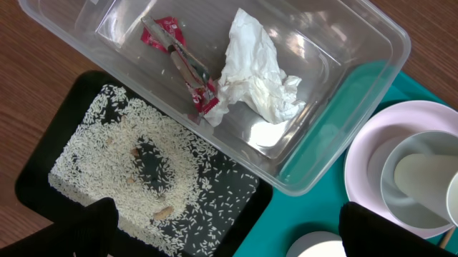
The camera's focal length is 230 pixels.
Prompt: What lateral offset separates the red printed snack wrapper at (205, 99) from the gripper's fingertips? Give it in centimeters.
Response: 2.8 centimeters to the left, more or less.

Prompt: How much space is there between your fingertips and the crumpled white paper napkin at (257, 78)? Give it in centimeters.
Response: The crumpled white paper napkin at (257, 78) is 19.4 centimeters away.

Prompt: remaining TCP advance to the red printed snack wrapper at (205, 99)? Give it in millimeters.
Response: It's 191 millimeters.

